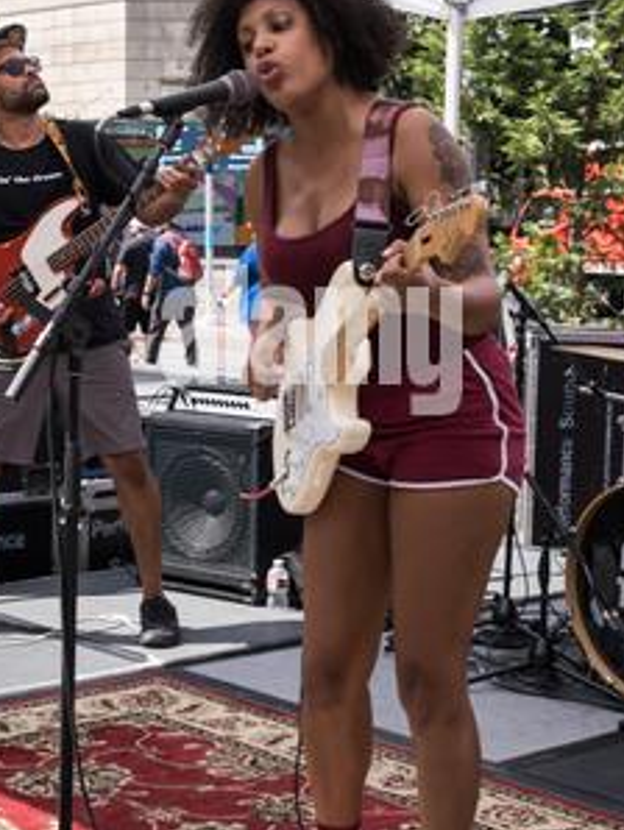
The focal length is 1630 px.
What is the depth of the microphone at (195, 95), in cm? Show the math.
Opposite edges: (117, 119), (249, 76)
True size parallel to the image plane ≈ 24.8 cm
Apparent size = √((249 − 117)² + (119 − 76)²) = 139 px
Depth = focal length × true size / apparent size = 1630 × 24.8 / 139 = 290.8 cm
